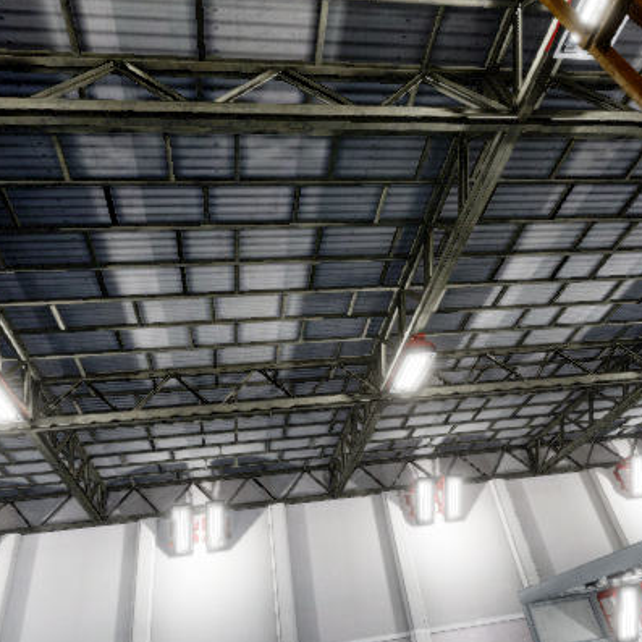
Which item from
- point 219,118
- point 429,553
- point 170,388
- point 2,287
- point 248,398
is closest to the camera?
point 219,118

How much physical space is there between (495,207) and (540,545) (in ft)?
46.4

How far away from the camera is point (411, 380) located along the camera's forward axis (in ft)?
35.6

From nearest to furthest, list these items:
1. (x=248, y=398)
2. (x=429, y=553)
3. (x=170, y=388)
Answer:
(x=170, y=388)
(x=248, y=398)
(x=429, y=553)

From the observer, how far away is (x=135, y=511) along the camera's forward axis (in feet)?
57.7

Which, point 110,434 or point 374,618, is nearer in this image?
point 110,434

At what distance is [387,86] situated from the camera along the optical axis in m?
6.62

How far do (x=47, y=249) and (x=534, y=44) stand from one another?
7.91m

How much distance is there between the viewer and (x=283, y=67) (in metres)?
6.00

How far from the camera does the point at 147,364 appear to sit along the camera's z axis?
11.6m

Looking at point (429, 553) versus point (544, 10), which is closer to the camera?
point (544, 10)

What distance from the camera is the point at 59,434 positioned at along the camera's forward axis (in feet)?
46.2

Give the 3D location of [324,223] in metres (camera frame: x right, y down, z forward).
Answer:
(0.05, -1.68, 8.62)

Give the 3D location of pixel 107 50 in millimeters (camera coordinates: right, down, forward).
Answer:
(-2521, -3190, 5692)

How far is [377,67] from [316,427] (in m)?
11.8

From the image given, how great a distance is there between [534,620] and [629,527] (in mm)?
6034

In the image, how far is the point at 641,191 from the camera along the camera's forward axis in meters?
9.09

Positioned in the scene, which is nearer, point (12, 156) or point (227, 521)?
point (12, 156)

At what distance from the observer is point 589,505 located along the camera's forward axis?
64.4 ft

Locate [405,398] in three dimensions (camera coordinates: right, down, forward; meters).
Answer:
(1.94, 1.71, 12.40)

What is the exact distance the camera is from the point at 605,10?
1850 mm

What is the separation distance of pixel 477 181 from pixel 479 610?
15.1 m

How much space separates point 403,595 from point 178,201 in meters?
14.6
